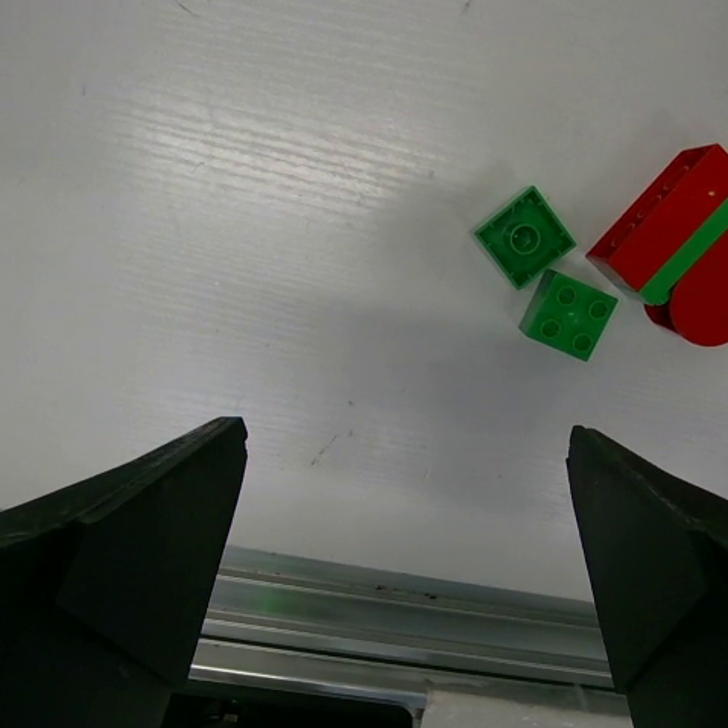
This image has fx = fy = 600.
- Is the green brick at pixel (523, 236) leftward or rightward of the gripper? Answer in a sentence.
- With respect to the fingers, the green brick at pixel (523, 236) is located on the right.
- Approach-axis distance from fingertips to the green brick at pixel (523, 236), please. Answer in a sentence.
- The remaining forward travel before the fingers are even with the green brick at pixel (523, 236) is 128 millimeters.
